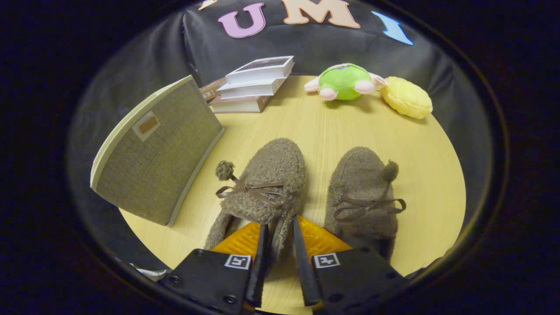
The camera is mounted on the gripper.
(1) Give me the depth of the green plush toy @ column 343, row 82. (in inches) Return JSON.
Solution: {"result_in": 10.3}
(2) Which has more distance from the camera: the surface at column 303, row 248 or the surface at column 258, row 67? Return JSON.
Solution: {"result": "surface at column 258, row 67"}
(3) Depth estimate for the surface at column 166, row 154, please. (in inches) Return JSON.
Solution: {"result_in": 6.8}
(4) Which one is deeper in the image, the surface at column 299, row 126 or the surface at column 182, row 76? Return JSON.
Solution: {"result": "surface at column 182, row 76"}
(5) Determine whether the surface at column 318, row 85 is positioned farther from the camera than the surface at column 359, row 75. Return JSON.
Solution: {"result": true}
